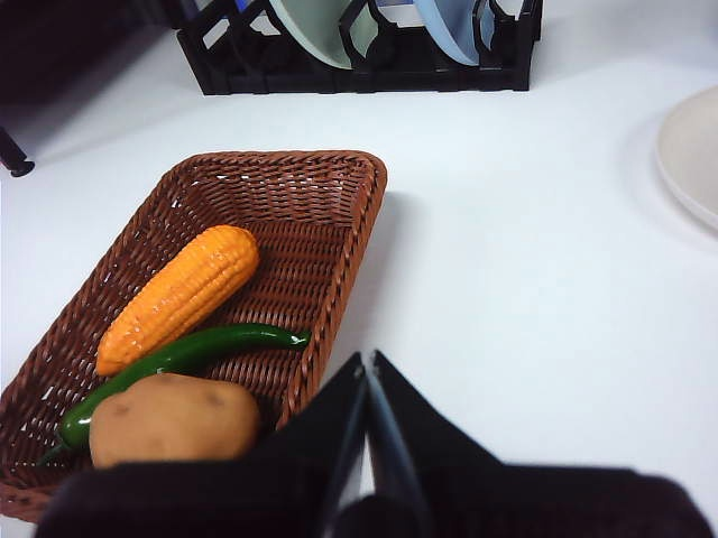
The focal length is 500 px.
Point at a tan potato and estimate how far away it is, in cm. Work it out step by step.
Location: (172, 420)
Endpoints: (89, 424), (258, 411)
Apparent size = sqrt((258 - 89)**2 + (424 - 411)**2) = 169 px
Real size ~ 9.1 cm
Depth = focal length * real size / apparent size = 500 * 9.1 / 169 = 26.9 cm
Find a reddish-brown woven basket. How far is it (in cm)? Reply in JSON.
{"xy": [304, 214], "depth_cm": 43.6}
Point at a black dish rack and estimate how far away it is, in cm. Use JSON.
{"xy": [381, 77], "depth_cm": 57.5}
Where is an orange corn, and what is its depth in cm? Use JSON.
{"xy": [181, 294], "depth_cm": 35.3}
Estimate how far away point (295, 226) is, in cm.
44.0
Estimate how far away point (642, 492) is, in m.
0.054
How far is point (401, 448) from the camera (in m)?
0.084
